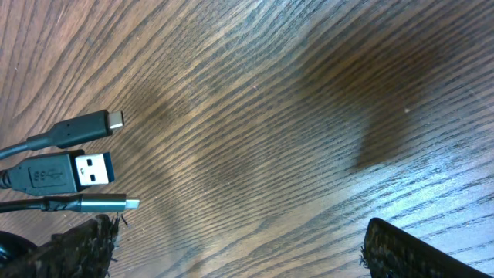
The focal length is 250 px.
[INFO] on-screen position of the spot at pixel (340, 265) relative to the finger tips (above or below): below
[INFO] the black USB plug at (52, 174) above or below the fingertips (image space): above
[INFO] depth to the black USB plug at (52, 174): 119 mm
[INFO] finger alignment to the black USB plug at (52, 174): 93 mm to the left, 6 mm up
